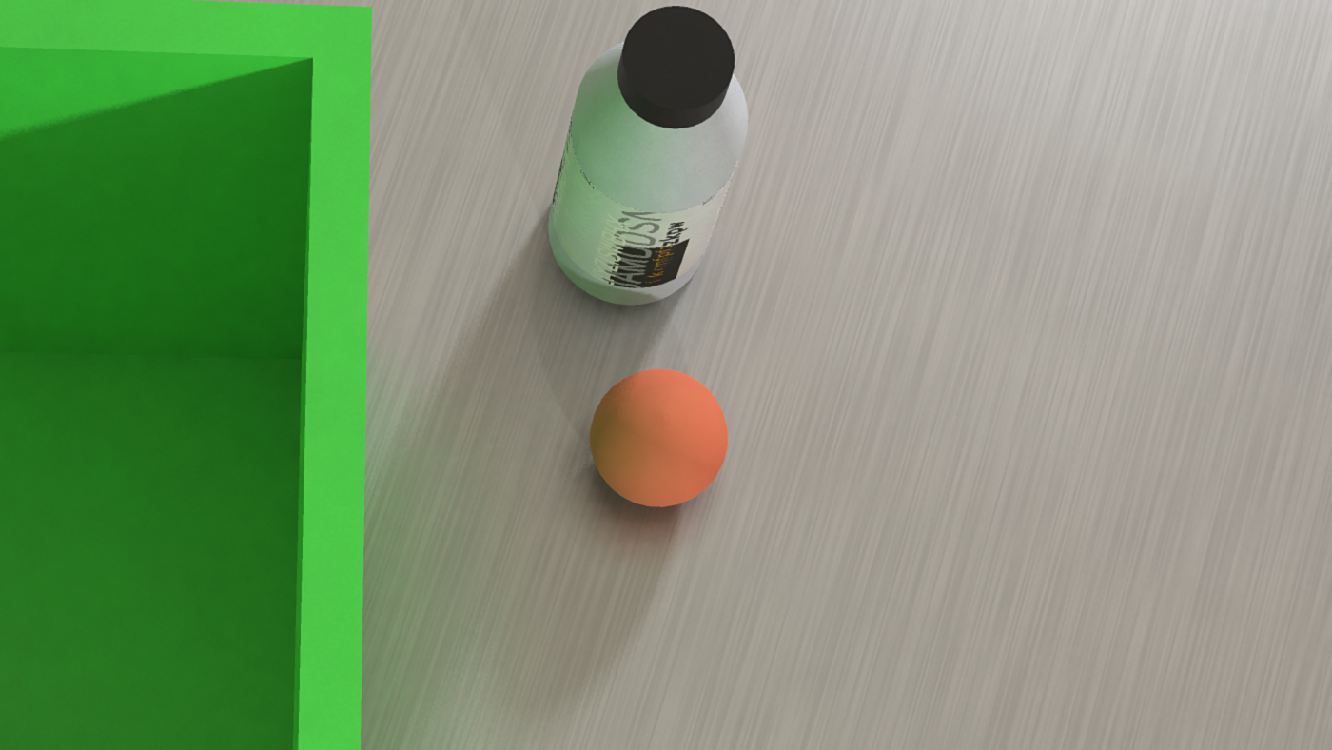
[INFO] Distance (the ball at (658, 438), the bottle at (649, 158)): 3 in
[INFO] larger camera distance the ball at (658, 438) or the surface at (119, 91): The ball at (658, 438)
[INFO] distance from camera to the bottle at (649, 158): 35 in
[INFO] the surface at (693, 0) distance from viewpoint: 40 in
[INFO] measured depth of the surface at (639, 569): 38 in
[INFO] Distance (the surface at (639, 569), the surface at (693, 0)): 7 in
